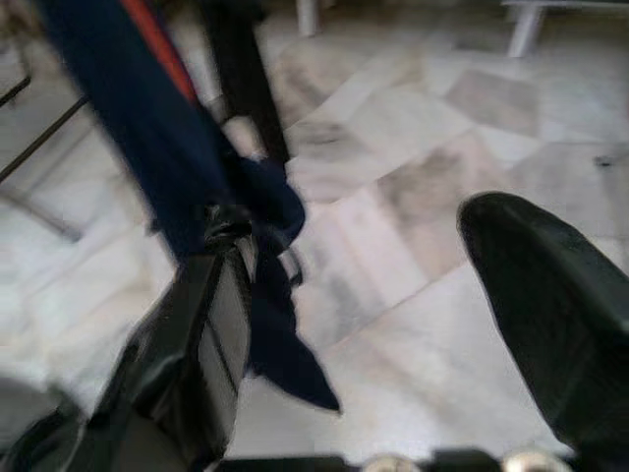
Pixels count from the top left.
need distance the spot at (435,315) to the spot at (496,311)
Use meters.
0.758 m
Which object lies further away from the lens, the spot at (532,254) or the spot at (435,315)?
the spot at (435,315)
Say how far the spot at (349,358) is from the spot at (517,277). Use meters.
0.732 m
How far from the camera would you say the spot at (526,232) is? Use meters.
0.074 m
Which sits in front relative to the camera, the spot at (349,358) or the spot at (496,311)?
the spot at (496,311)
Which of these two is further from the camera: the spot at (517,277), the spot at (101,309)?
the spot at (101,309)
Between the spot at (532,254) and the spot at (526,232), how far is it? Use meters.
0.004 m
